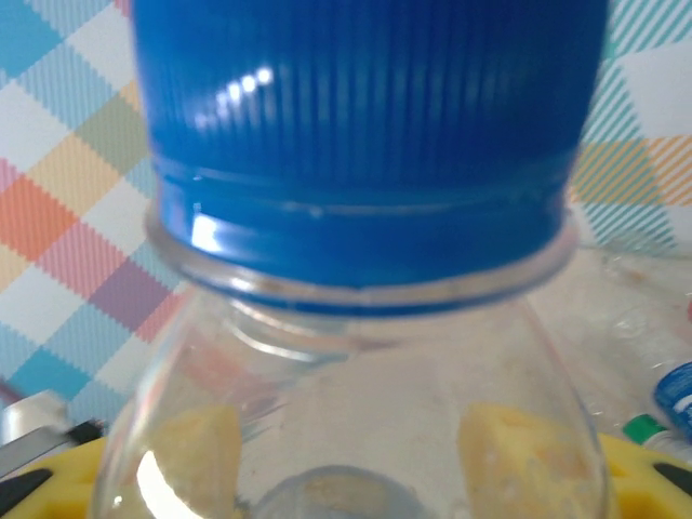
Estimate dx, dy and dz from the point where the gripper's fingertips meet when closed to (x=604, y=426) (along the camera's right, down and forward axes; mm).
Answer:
(232, 111, 279)

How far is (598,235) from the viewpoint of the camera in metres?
0.53

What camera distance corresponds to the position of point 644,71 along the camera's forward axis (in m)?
0.35

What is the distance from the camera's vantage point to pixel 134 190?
64.7cm

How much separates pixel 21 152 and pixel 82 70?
14.2 centimetres

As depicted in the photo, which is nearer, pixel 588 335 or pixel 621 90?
pixel 621 90

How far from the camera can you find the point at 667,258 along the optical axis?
477mm

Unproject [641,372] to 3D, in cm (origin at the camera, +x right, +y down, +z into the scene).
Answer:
(29.9, 11.1, 41.8)

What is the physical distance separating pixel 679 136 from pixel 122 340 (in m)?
0.75

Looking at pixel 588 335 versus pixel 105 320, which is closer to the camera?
pixel 588 335

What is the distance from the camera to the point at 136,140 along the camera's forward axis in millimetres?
639

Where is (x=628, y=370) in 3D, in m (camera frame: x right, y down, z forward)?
(0.292, 0.111, 0.427)

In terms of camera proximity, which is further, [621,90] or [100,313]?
[100,313]

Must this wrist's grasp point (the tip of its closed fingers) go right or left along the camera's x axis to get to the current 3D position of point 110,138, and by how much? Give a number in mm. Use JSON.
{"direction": "left", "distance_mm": 341}

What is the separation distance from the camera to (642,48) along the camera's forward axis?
339mm

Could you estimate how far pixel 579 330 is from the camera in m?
0.49

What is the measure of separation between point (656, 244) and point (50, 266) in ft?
2.58

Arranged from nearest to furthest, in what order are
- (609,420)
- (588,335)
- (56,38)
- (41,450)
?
(41,450) < (609,420) < (588,335) < (56,38)

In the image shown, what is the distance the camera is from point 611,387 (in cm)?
42.5

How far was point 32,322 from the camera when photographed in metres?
0.60

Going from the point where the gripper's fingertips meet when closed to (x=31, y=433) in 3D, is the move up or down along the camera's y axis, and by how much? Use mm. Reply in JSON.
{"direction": "down", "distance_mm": 33}

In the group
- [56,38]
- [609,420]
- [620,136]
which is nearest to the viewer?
[609,420]

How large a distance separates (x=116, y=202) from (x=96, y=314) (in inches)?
6.77

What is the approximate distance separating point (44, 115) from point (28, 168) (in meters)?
0.08

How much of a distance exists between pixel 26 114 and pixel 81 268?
0.22 m

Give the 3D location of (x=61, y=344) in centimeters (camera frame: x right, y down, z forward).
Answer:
(-41.3, 12.3, 62.1)

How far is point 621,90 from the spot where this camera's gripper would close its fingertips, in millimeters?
421
